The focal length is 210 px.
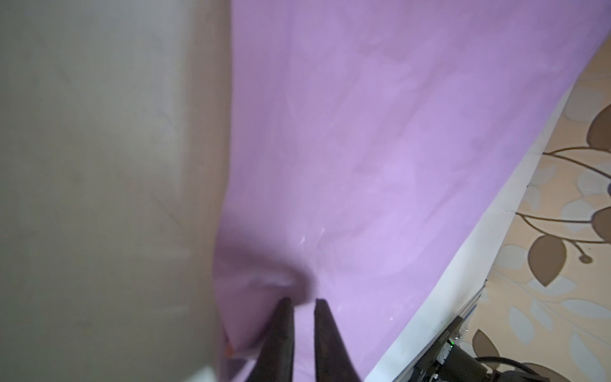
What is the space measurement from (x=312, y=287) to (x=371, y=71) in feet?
0.27

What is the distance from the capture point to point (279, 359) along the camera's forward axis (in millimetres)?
62

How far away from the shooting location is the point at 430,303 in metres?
0.26

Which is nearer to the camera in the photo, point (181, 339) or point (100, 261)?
point (100, 261)

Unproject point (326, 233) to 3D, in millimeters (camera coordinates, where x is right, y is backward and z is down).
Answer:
(9, -88, 16)

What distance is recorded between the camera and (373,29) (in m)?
0.06

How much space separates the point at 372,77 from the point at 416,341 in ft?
1.11

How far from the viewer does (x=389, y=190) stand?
0.09 meters

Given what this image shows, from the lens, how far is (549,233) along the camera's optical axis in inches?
19.58

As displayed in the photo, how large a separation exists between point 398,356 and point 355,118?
286mm

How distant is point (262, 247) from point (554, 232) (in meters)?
0.73

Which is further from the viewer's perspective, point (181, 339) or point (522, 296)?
point (522, 296)

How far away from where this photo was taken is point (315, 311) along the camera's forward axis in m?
0.08

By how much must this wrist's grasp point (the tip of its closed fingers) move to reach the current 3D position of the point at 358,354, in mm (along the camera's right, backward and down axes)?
(41, -64, 63)

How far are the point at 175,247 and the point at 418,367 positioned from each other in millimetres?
411

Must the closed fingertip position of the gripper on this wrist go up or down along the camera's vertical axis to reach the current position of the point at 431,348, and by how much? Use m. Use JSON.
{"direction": "down", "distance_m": 0.191}

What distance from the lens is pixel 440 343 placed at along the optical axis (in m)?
0.36

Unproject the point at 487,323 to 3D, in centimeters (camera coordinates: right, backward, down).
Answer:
(50.0, -58.3, 33.9)

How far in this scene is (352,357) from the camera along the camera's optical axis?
0.15m

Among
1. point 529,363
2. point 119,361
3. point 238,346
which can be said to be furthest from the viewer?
point 529,363

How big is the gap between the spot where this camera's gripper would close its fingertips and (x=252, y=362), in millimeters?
32

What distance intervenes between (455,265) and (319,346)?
0.976 feet

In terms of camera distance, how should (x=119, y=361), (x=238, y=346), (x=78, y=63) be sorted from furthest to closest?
(x=238, y=346), (x=119, y=361), (x=78, y=63)

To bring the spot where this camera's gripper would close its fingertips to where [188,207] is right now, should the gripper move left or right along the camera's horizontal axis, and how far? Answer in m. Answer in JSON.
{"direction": "left", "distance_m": 0.031}

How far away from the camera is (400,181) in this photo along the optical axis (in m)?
0.09

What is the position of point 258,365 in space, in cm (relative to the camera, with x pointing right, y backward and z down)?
(-1.3, -6.1, 4.6)
